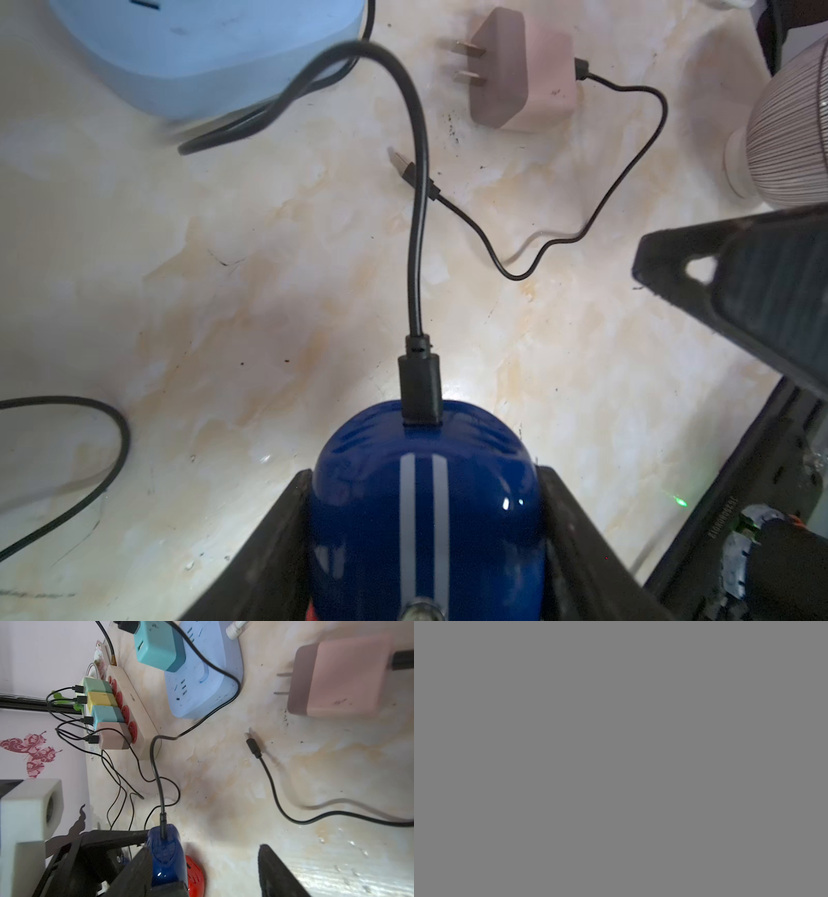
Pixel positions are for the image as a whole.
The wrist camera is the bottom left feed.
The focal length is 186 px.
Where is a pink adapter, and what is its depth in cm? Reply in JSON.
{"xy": [342, 675], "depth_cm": 10.6}
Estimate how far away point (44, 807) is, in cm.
11.2
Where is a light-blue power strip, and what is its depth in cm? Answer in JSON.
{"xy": [204, 666], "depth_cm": 18.0}
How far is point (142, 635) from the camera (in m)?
0.180
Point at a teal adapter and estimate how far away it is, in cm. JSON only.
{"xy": [158, 646], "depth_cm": 18.3}
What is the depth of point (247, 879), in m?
0.188
